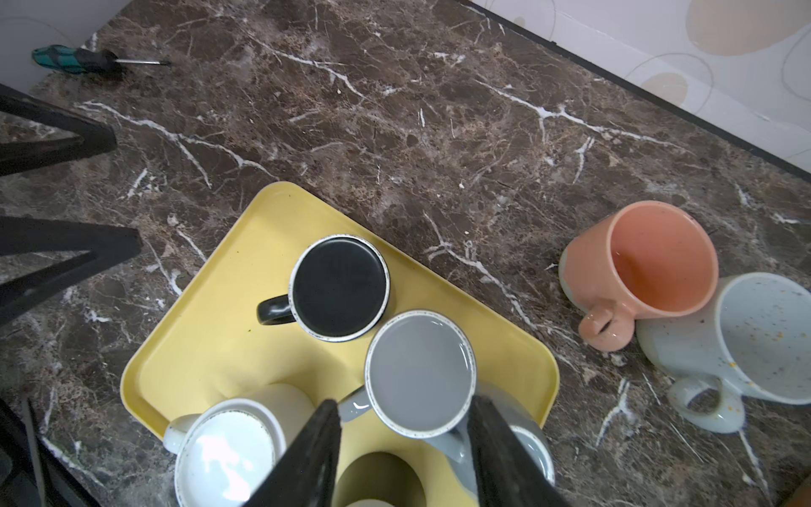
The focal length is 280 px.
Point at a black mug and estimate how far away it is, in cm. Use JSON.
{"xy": [336, 298], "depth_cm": 22.0}
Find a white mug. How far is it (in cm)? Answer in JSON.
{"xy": [705, 356], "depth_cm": 22.5}
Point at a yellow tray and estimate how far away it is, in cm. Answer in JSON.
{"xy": [209, 354], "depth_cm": 30.0}
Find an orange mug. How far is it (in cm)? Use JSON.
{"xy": [638, 268], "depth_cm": 29.9}
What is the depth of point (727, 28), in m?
0.322
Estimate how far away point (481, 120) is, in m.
0.373
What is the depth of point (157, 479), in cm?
27.6
